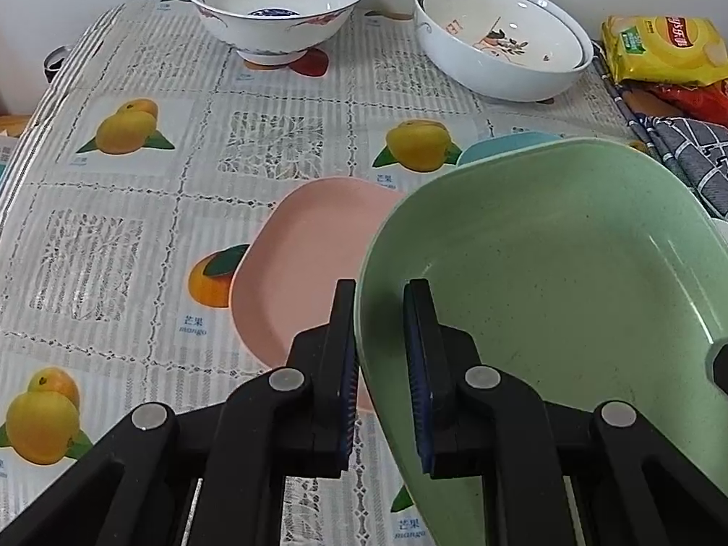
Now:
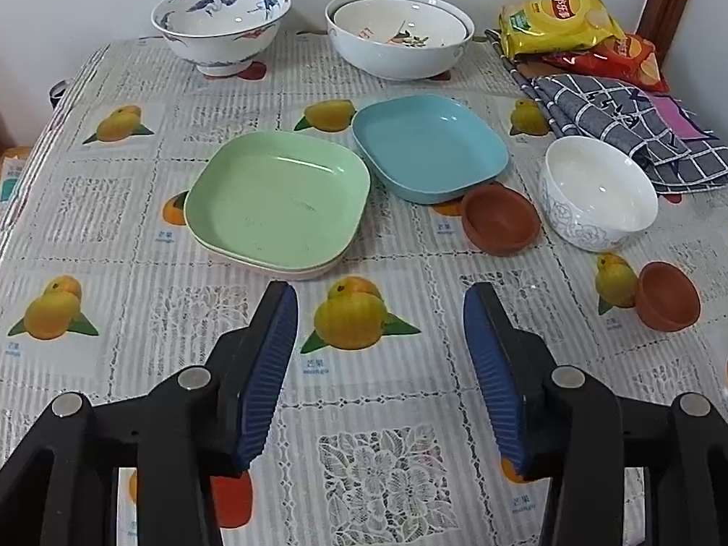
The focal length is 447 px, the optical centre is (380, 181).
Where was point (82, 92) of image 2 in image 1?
[82, 70]
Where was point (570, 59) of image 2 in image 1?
[675, 92]
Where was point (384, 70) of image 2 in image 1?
[483, 86]
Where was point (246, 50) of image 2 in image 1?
[307, 38]
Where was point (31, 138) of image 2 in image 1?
[24, 110]
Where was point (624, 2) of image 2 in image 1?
[723, 29]
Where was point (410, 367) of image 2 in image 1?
hidden
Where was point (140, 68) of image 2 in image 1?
[160, 42]
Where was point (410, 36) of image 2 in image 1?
[505, 38]
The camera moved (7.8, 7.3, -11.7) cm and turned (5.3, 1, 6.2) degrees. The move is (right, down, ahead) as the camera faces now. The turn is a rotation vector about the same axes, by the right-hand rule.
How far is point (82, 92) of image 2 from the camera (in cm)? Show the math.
Match in image 1: (82, 70)
Lens distortion: too large to triangulate
Depth ≈ 48.3 cm
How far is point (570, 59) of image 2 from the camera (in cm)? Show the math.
Match in image 1: (675, 92)
Lens distortion: too large to triangulate
Depth ≈ 60.7 cm
